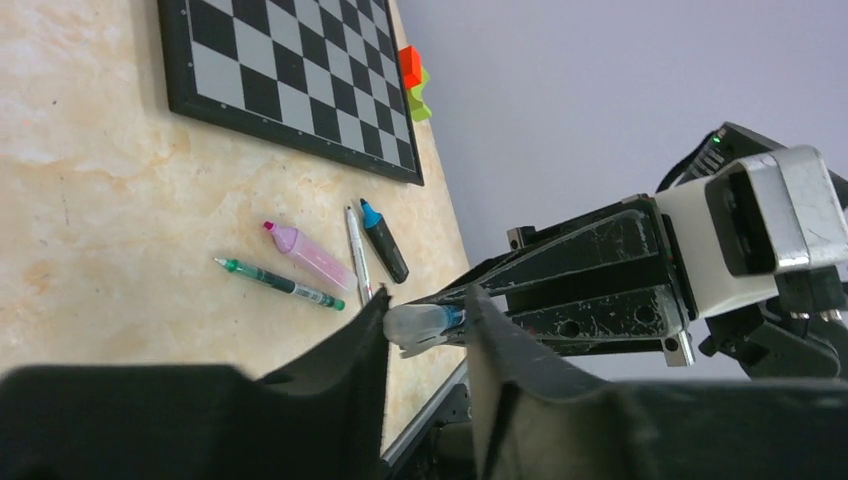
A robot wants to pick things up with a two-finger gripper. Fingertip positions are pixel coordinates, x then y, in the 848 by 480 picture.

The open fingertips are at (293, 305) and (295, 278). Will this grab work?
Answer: Yes

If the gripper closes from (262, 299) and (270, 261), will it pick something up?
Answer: Yes

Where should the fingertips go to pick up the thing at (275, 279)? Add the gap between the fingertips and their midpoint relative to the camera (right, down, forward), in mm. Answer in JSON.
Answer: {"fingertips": [[284, 302], [289, 275]], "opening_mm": 22, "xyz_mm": [-107, 36, 319]}

